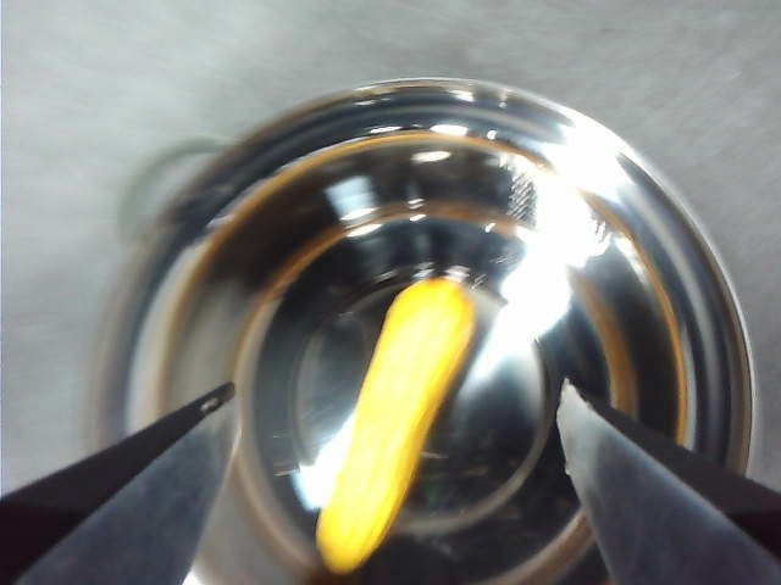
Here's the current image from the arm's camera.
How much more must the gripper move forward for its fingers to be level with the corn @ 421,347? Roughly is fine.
I'd say 11 centimetres.
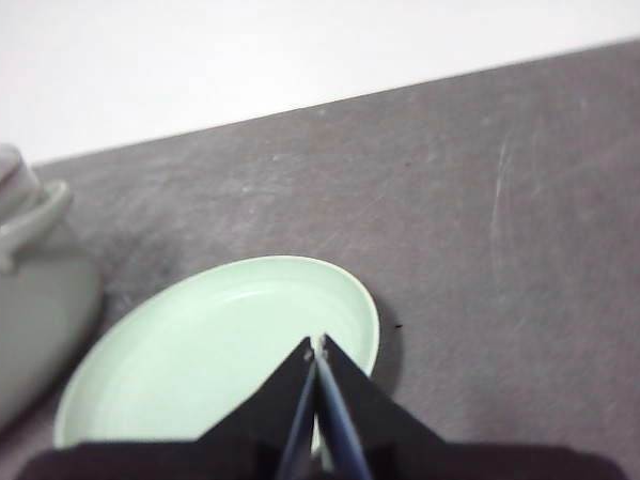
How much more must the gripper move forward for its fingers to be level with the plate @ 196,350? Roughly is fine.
I'd say 18 centimetres.
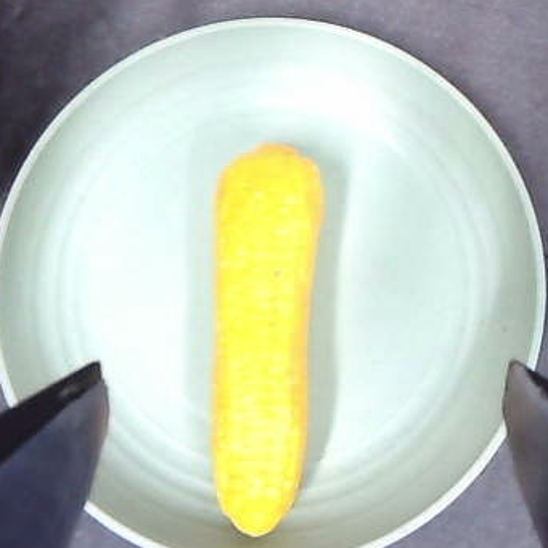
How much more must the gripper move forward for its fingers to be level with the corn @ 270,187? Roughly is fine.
I'd say 13 centimetres.
